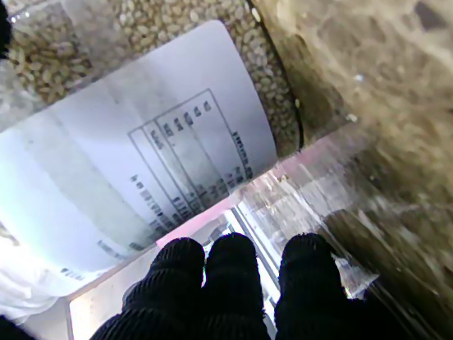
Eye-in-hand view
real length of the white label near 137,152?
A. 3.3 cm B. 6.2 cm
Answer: B
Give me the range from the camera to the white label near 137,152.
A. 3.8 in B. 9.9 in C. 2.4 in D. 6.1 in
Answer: A
